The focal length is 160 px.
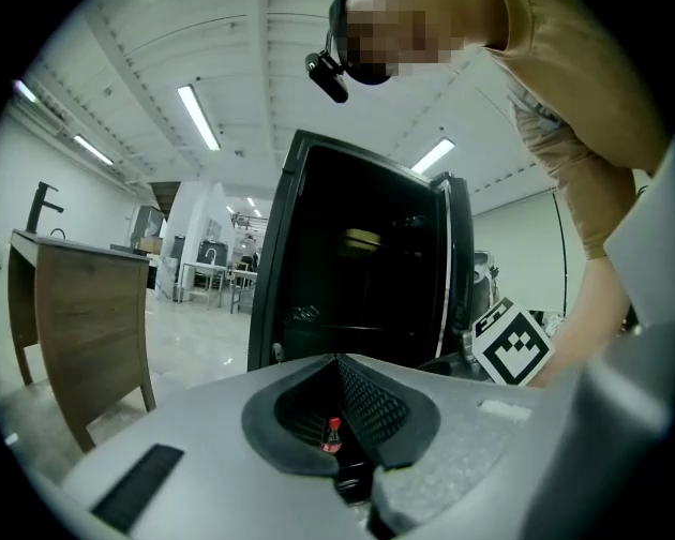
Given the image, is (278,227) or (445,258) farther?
(445,258)

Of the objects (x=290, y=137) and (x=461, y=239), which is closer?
(x=461, y=239)

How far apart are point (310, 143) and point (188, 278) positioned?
366.2 centimetres

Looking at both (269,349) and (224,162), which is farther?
(224,162)

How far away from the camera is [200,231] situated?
9.027 ft

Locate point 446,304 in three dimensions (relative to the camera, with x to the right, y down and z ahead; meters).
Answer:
(0.229, 0.073, 0.302)

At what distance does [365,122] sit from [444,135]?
1097 millimetres

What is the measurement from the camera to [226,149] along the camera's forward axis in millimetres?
2157

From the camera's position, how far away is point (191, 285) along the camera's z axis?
2.60 m

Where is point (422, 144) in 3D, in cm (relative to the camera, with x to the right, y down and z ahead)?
(125.0, -184.6, 187.0)

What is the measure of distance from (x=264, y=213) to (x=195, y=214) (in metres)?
1.56

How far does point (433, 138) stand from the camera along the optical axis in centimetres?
172.9

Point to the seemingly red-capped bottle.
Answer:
[333, 434]

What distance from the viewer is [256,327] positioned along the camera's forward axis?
21.9 centimetres

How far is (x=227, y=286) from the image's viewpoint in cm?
301.1

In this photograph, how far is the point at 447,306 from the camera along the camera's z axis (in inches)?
11.80

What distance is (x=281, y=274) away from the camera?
23.7 centimetres

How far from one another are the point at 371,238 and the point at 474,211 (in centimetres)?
368.4
